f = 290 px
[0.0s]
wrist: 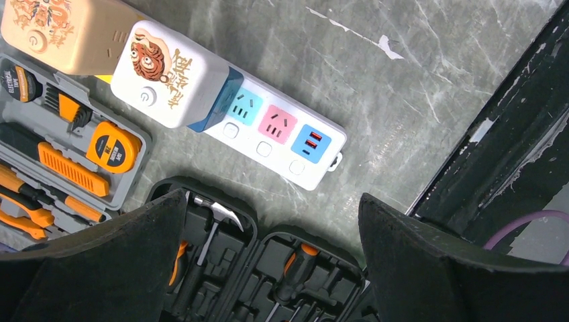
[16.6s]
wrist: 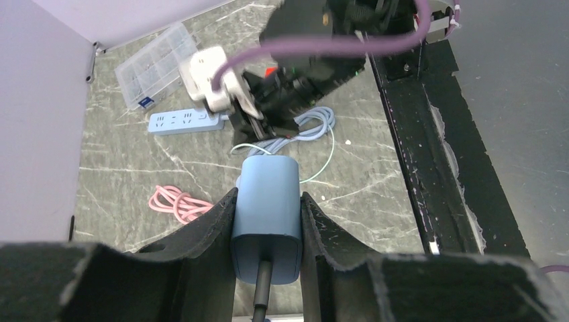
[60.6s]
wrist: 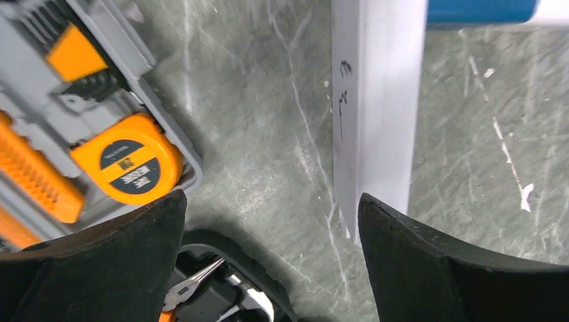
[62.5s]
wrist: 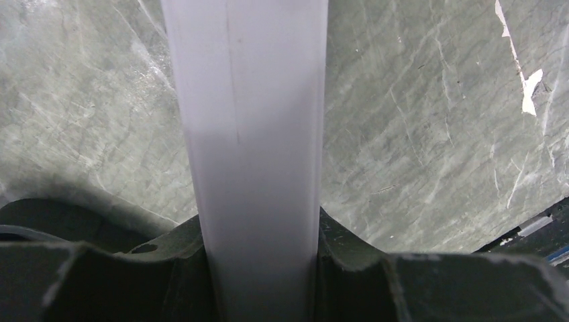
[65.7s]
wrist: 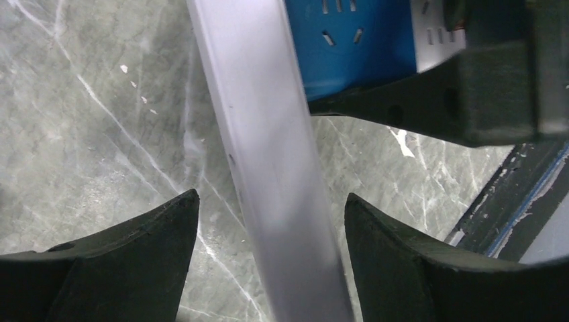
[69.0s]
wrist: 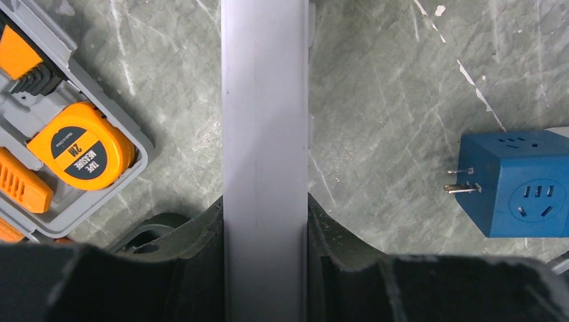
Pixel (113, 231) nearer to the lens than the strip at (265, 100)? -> No
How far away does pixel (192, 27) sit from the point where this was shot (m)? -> 0.203
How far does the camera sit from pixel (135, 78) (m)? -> 0.215
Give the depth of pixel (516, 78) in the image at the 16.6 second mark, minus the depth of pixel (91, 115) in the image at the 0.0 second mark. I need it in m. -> 0.096
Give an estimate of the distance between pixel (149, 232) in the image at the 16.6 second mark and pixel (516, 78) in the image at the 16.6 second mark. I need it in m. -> 0.706
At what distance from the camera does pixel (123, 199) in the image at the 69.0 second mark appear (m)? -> 0.249
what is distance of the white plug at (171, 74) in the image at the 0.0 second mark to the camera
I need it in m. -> 0.191
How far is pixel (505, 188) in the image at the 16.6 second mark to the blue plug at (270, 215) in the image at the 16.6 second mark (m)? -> 0.445
